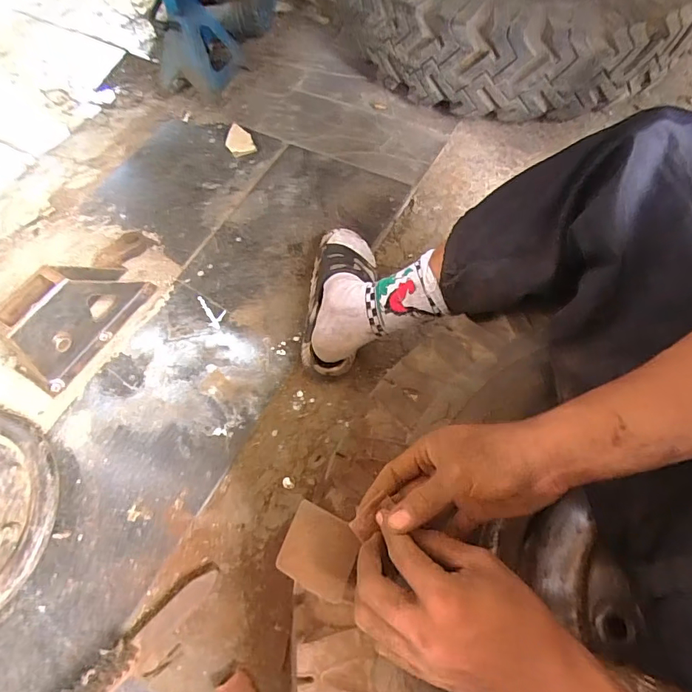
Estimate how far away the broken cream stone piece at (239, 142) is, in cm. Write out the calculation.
Endpoints: (236, 123), (236, 157)
True size ≈ 7.2 cm
Apparent size = 157 - 123 = 34 px
Focal length ≈ 460 px
Depth = focal length * true size / apparent size = 460 * 7.2 / 34 = 97.4 cm
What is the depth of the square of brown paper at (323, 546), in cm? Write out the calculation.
Endpoints: (276, 556), (353, 594)
True size ≈ 7.4 cm
Apparent size = sqrt((353 - 276)^2 + (594 - 556)^2) = 86 px
Depth = focal length * true size / apparent size = 460 * 7.4 / 86 = 39.6 cm
